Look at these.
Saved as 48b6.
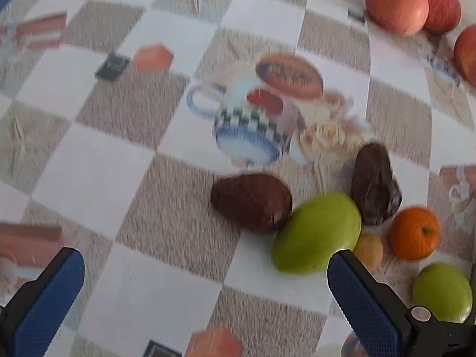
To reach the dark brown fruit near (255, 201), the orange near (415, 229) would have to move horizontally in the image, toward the left.
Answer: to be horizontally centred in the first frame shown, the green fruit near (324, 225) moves left.
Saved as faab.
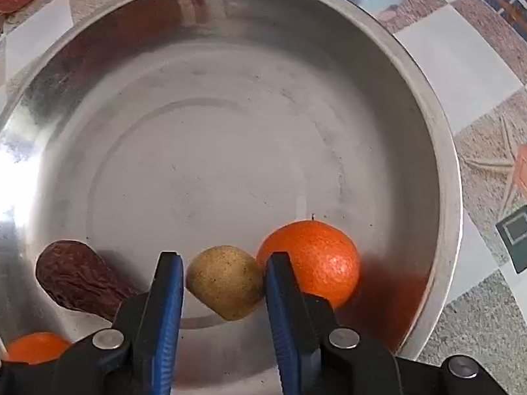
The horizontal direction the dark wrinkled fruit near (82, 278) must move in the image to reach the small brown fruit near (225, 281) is right.
